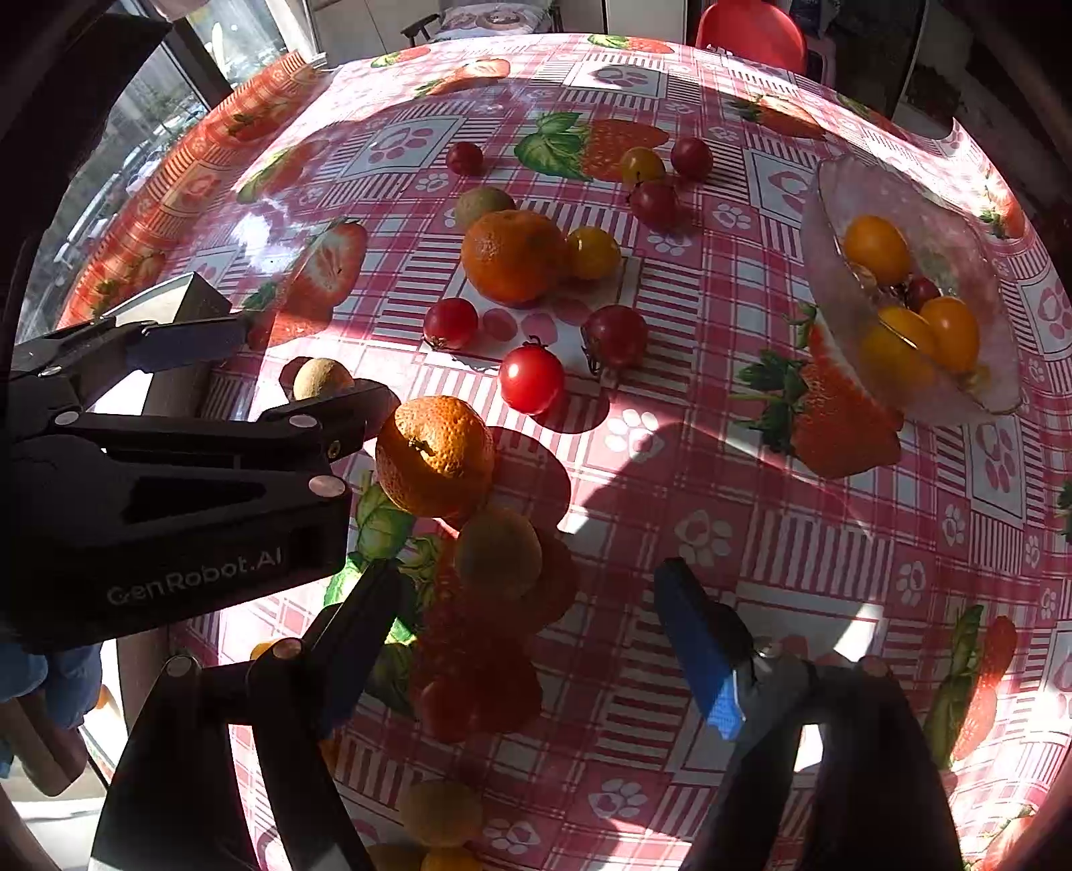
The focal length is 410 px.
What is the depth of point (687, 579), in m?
0.099
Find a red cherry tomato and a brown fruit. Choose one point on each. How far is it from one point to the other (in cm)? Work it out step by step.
Red cherry tomato: at (530, 373), depth: about 12.6 cm
Brown fruit: at (321, 376), depth: about 13.5 cm
Difference in the image plane: about 7.5 cm
Depth difference = 13.5 - 12.6 = 0.9 cm
Distance = sqrt(difference in the image plane^2 + depth difference^2) = sqrt(7.5^2 + 0.9^2) = 7.6 cm
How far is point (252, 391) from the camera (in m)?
0.165
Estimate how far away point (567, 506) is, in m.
0.131
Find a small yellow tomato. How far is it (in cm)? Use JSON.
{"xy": [593, 249], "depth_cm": 13.8}
